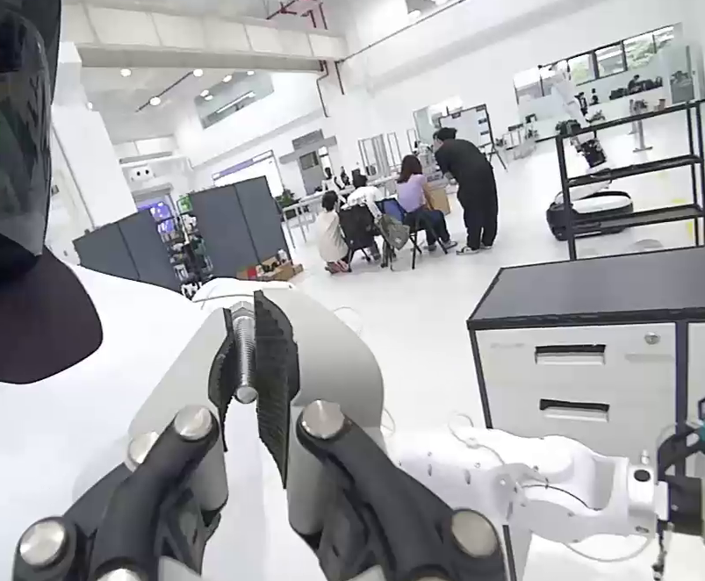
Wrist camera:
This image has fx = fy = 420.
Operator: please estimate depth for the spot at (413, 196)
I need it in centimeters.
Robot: 479.6
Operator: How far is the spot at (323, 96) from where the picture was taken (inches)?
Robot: 275.6
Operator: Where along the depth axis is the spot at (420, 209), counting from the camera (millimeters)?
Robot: 4817
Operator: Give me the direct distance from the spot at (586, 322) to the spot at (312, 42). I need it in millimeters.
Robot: 7394
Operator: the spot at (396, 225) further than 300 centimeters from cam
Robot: yes
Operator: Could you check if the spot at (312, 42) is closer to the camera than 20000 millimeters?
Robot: yes
